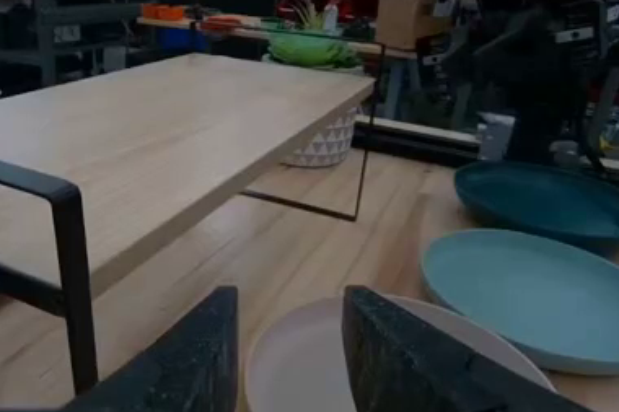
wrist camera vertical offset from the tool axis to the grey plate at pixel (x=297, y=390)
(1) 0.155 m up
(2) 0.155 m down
(2) 0.155 m down
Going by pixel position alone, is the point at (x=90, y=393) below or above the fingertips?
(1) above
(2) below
(2) below
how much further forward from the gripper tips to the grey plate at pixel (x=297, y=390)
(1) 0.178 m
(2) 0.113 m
(1) 0.178 m
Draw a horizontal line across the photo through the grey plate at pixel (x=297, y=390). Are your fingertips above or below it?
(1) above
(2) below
(1) above
